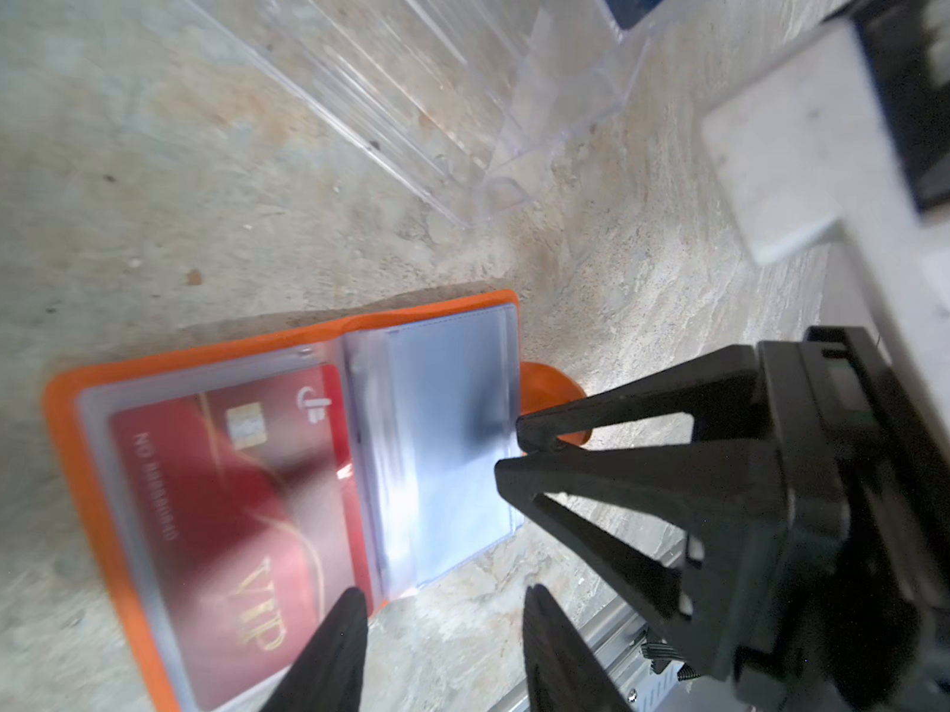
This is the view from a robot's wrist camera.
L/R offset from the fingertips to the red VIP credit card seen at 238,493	Left: 5.5 centimeters
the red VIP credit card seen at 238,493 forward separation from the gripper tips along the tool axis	2.4 centimeters
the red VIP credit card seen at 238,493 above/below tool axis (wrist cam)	Up: 1.3 centimeters
